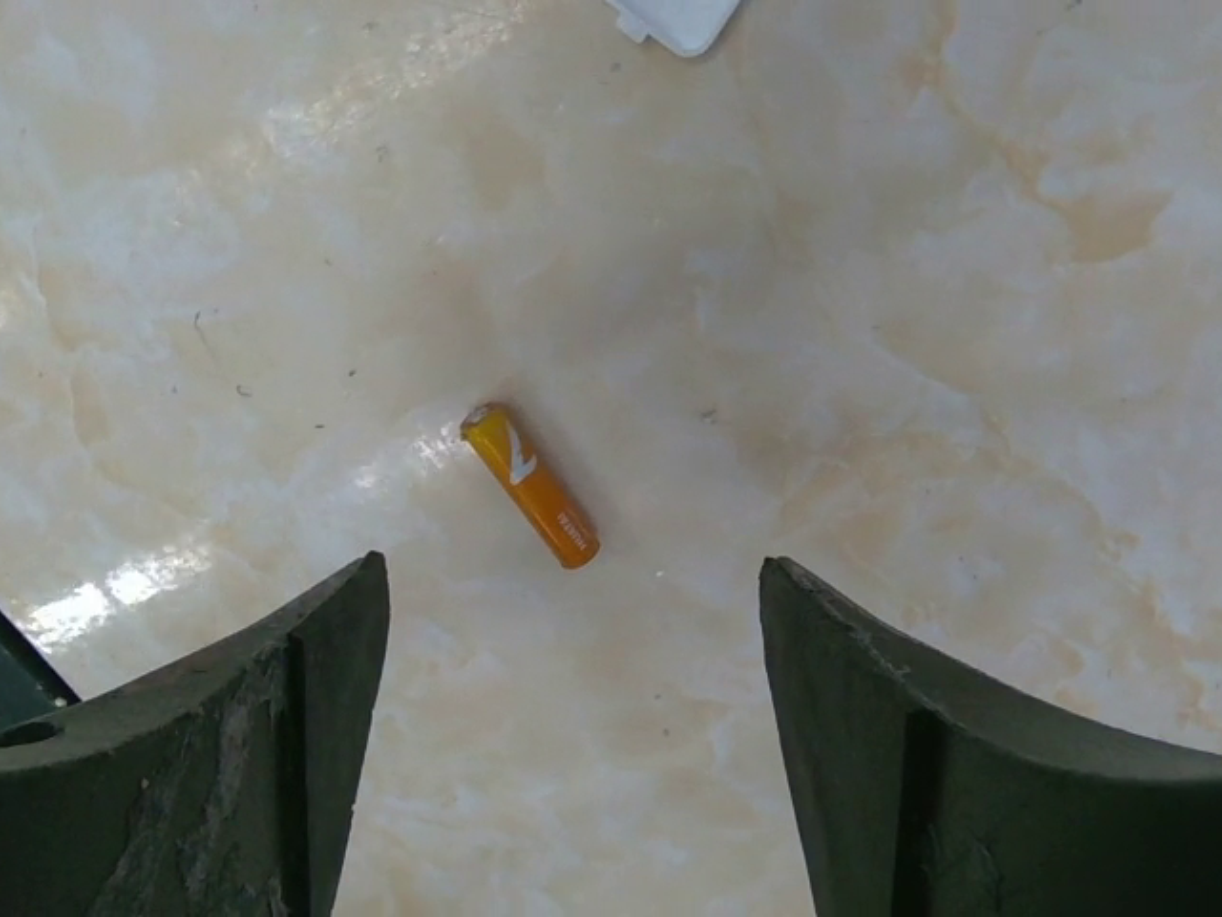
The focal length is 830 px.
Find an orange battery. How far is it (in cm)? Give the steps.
Pixel: (489, 428)
Opposite edges: (475, 411), (591, 559)
Apparent size = √((591 - 475)² + (559 - 411)²) = 188 px
True size ≈ 4.4 cm
Distance = focal length × true size / apparent size = 830 × 4.4 / 188 = 19.4 cm
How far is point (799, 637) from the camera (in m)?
0.122
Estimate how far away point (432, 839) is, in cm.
24.4
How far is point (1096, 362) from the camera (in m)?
0.181
